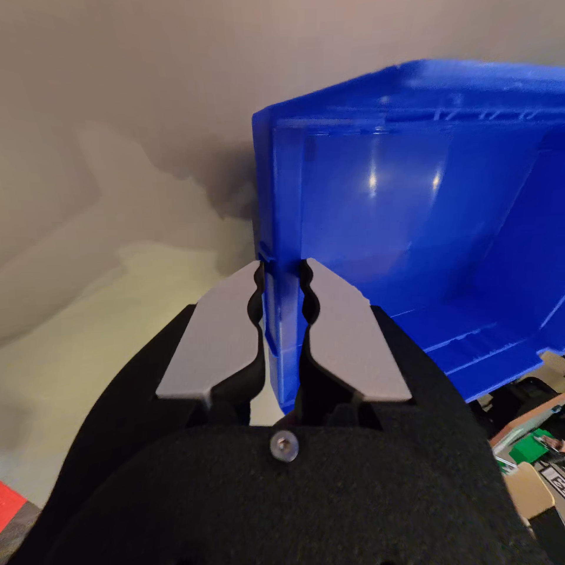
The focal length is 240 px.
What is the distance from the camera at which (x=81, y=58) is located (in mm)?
98

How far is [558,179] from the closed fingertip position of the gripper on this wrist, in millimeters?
262

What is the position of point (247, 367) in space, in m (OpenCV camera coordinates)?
(-0.010, 0.025, 0.069)

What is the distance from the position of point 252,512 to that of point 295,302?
0.360 ft

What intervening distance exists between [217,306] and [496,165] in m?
0.264

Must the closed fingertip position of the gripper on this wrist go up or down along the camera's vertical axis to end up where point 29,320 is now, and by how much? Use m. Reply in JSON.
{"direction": "down", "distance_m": 0.033}

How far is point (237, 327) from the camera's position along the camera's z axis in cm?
8.3

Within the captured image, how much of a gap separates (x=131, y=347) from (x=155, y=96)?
0.523 ft

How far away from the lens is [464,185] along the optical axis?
205 millimetres

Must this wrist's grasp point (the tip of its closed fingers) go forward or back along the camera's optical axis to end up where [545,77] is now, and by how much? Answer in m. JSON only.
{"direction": "back", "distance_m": 0.068}

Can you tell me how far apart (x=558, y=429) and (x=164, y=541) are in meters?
2.815

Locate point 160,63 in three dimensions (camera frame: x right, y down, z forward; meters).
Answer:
(-0.055, -0.099, 0.107)

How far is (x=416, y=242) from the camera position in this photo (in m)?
0.219

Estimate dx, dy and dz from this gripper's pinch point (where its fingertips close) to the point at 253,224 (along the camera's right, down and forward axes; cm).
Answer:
(-2.1, -2.9, 1.9)

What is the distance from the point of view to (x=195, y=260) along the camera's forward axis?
0.160 meters

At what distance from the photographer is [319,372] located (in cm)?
6.9

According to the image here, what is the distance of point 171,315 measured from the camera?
0.175 metres

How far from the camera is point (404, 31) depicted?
13.5cm

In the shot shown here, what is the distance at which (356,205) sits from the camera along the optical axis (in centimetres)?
17.8

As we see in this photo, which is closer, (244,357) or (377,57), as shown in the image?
(244,357)

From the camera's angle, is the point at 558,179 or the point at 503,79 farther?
the point at 558,179

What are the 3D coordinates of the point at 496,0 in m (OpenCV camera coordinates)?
(0.130, -0.171, 0.144)

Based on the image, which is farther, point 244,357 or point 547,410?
point 547,410

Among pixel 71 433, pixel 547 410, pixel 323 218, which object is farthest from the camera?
pixel 547 410

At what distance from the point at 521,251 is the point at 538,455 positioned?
8.873 feet

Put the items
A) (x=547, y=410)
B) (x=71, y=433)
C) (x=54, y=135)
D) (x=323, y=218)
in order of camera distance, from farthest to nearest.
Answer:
(x=547, y=410) > (x=71, y=433) > (x=323, y=218) > (x=54, y=135)

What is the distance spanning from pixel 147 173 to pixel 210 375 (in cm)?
11.5
